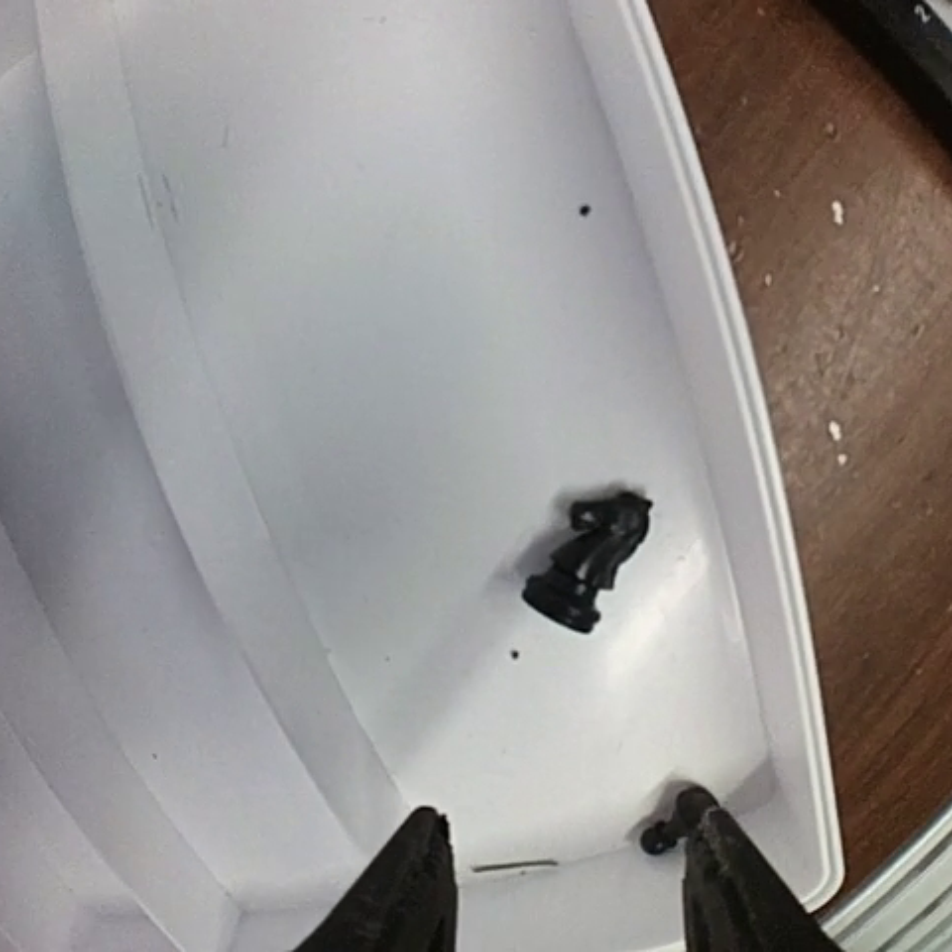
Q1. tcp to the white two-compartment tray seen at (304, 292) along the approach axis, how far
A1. Something like 7.0 cm.

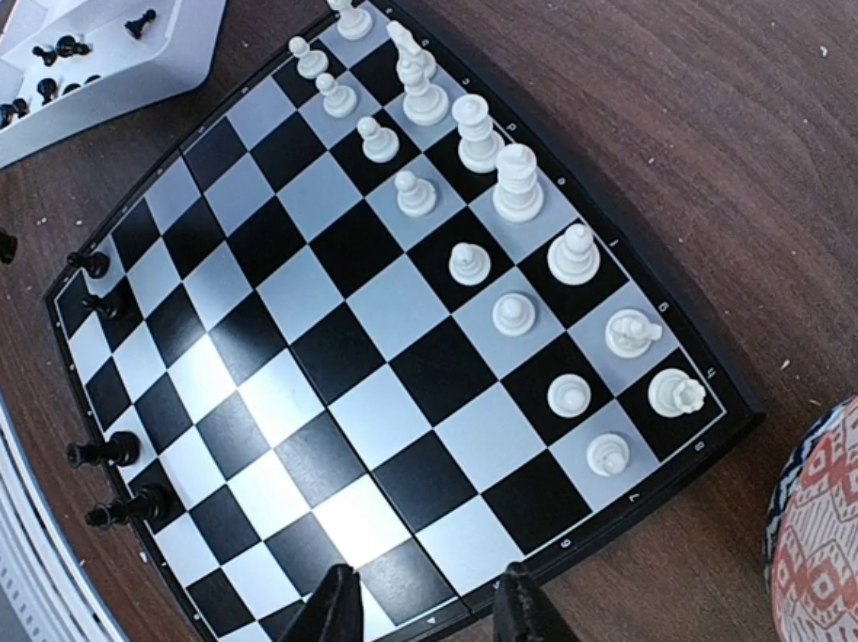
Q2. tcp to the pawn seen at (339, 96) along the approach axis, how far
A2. Something like 16.5 cm.

